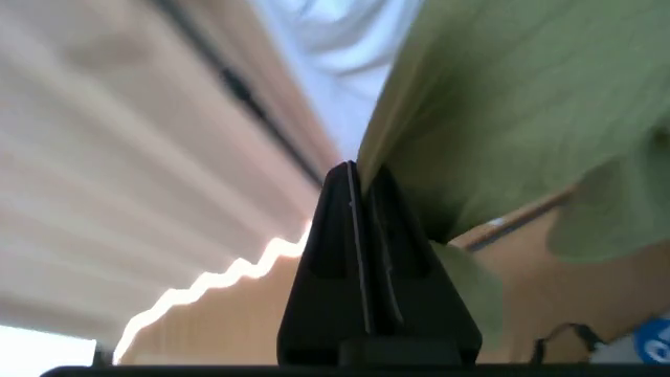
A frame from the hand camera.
- Can you estimate how far the point at <21, 98> is from the point at <134, 124>?
1. 35.5 centimeters
2. 116.3 centimeters
3. 64.2 centimeters
4. 19.6 centimeters
- 4.
- From where the camera stands, is the point at <51, 88> or the point at <302, 123> closer?
1. the point at <302, 123>
2. the point at <51, 88>
- 2.
- What's the depth of the point at <134, 124> in this frame?
1. 241.3 centimeters
2. 78.1 centimeters
3. 137.3 centimeters
4. 44.4 centimeters
- 2.
- For this image, determine the depth of the point at <28, 71>.
1. 63.6 centimeters
2. 135.3 centimeters
- 1.
- I'm wondering how far the point at <28, 71> is from the point at <338, 51>.
1. 58.4 centimeters
2. 91.1 centimeters
3. 142.3 centimeters
4. 37.4 centimeters
- 1.
- camera to the point at <21, 98> distance pls
1. 66.7 centimeters
2. 186.4 centimeters
3. 111.5 centimeters
4. 311.7 centimeters
- 1.
